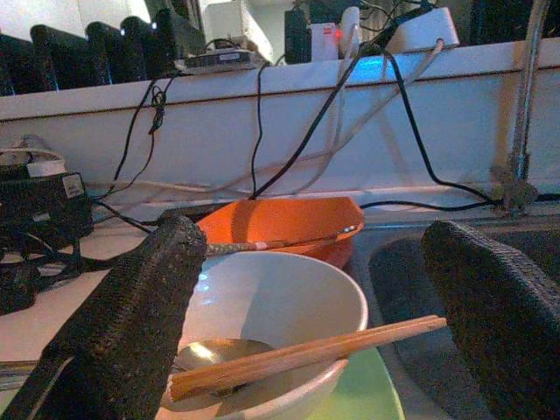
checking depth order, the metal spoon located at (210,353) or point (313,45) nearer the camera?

the metal spoon located at (210,353)

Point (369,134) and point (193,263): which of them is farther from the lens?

point (369,134)

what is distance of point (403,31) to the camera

465 millimeters

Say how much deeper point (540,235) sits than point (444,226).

366 millimeters

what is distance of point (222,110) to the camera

534 millimeters

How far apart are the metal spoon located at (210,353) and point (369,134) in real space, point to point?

389 millimeters

